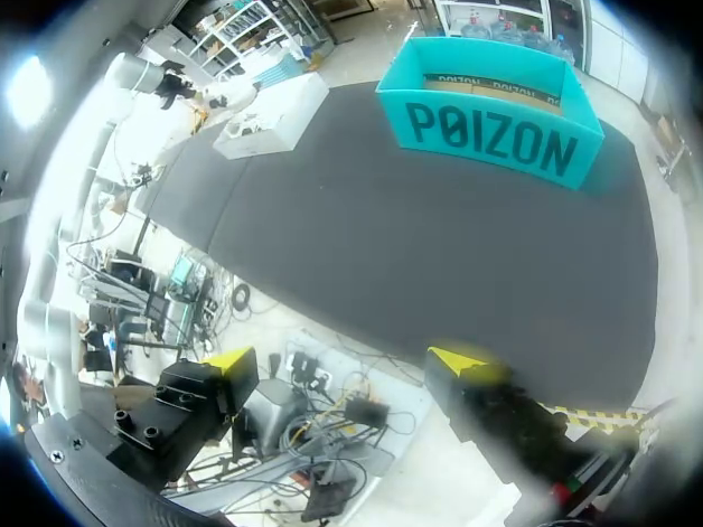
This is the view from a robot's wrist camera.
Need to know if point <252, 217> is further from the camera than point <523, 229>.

yes

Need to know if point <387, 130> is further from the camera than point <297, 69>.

no

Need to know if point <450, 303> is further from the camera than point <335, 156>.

no

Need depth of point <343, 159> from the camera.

527 mm

